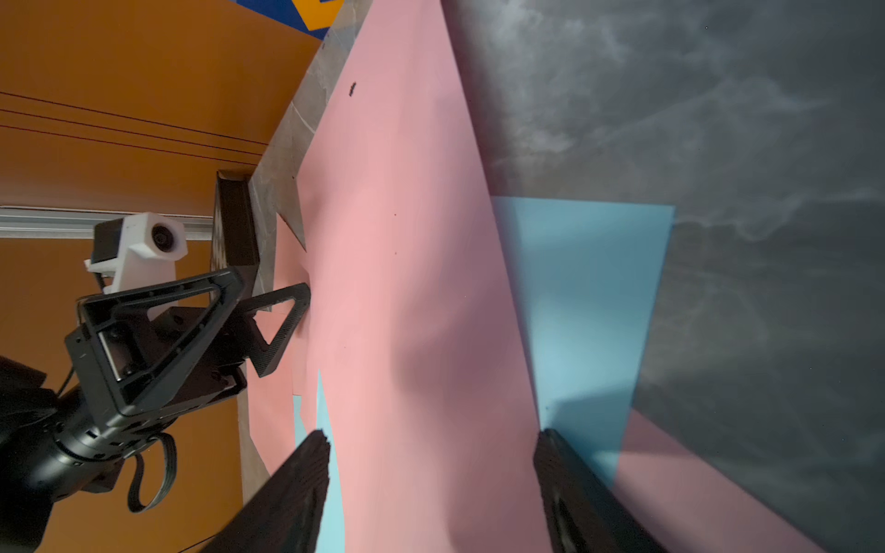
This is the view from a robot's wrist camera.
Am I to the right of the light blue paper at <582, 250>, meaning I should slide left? no
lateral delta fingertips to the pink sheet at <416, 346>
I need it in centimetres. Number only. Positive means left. 0.9
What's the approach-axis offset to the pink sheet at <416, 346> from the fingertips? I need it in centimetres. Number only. 5.7
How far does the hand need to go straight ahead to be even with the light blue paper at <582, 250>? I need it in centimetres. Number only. 2.0
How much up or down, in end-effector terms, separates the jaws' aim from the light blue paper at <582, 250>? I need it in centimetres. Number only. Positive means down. -5.3
